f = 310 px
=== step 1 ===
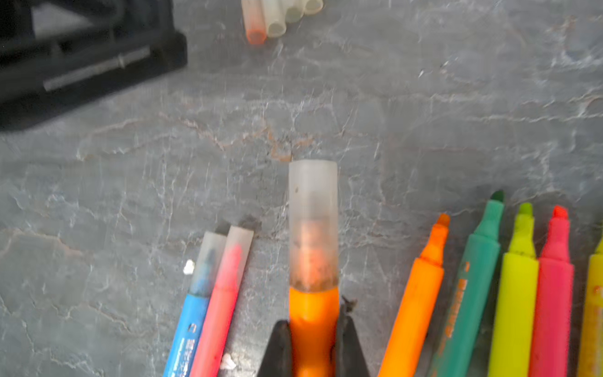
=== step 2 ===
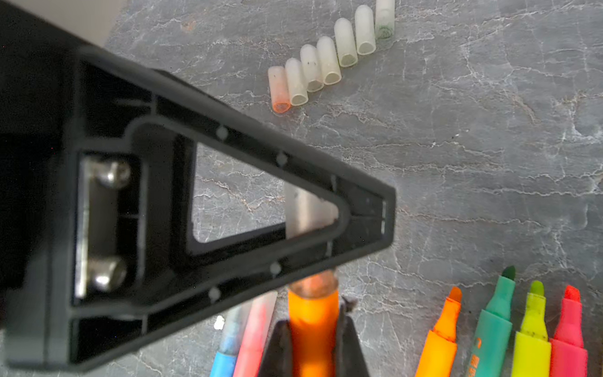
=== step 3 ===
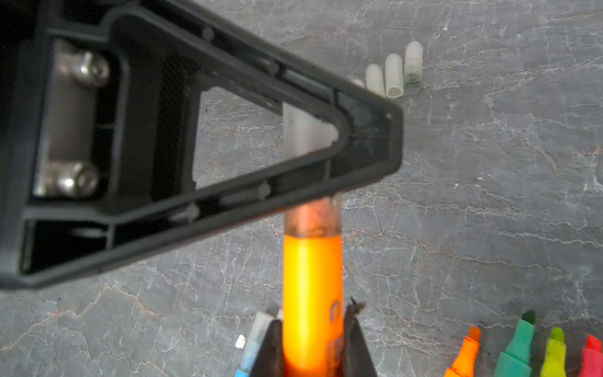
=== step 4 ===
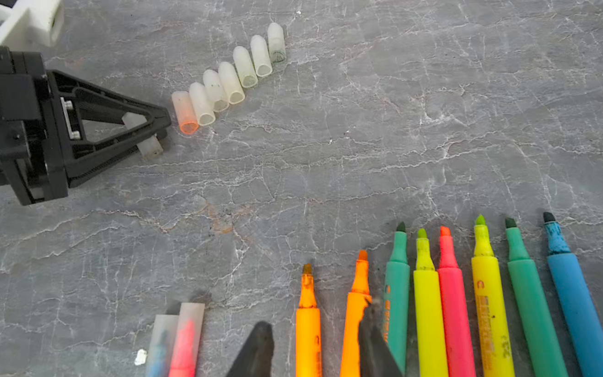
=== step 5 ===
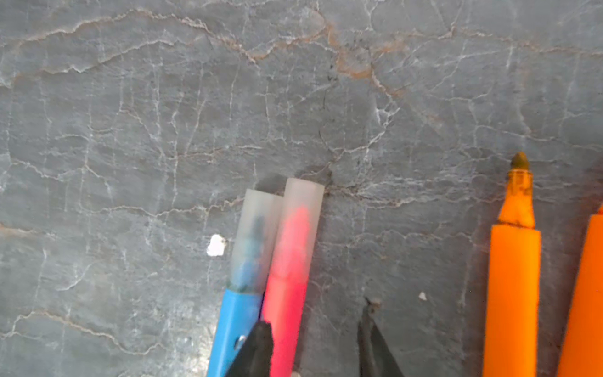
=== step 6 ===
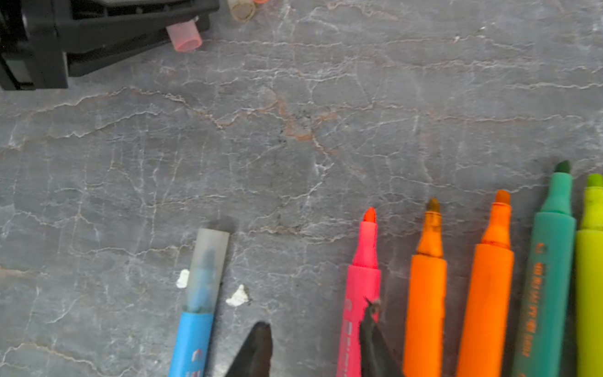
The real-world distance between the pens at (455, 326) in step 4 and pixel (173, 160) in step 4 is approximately 0.235 m.
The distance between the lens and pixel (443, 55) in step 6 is 0.170 m.
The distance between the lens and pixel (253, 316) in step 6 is 0.155 m.
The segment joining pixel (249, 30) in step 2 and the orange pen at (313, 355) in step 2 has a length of 0.294 m.
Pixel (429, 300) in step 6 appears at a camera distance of 0.135 m.
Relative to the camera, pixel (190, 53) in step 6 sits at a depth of 0.194 m.
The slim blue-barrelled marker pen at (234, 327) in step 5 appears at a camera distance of 0.118 m.
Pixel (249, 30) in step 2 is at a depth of 0.304 m.
